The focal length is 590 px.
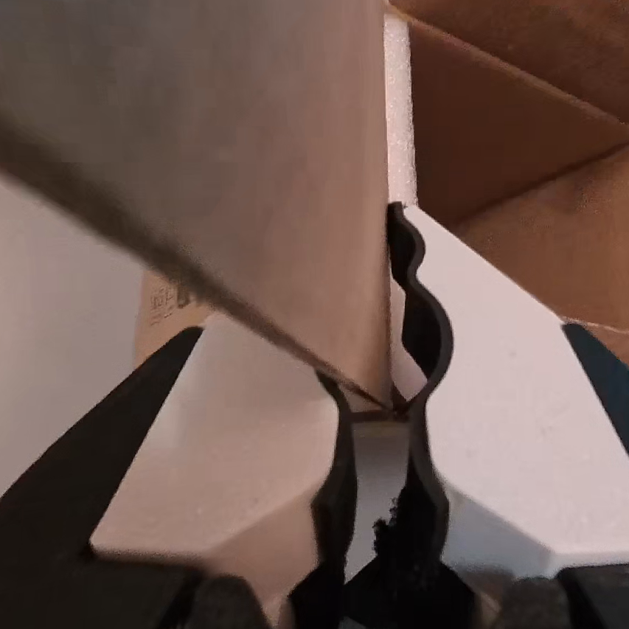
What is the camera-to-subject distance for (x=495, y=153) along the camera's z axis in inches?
10.16

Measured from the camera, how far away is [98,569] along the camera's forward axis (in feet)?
0.22

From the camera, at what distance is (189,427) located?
81 millimetres

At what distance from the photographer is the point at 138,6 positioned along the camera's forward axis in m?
0.05

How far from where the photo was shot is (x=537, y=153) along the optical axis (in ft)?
0.84

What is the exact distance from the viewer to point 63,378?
0.38 m

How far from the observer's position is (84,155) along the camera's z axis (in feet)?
0.14

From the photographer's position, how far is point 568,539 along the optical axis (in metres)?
0.06
